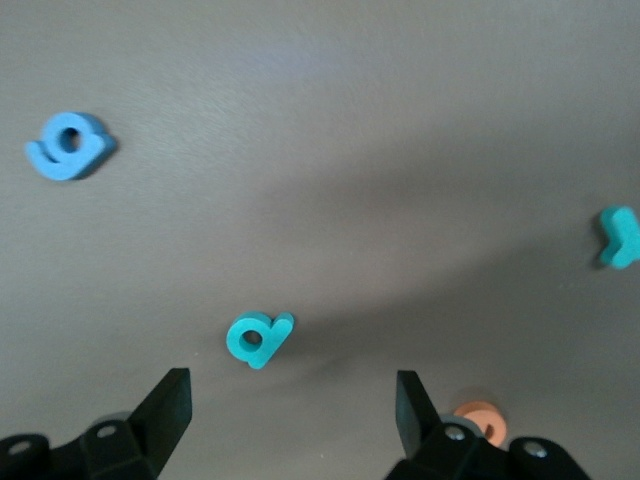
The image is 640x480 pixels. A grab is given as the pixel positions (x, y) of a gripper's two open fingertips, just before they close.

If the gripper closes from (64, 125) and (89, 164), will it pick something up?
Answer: No

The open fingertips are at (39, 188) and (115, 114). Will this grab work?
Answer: Yes

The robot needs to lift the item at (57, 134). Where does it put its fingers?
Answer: [[37, 108], [106, 188]]

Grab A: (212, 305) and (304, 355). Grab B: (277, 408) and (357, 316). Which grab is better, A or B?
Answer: A

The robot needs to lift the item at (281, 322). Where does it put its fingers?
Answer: [[221, 300], [298, 354]]

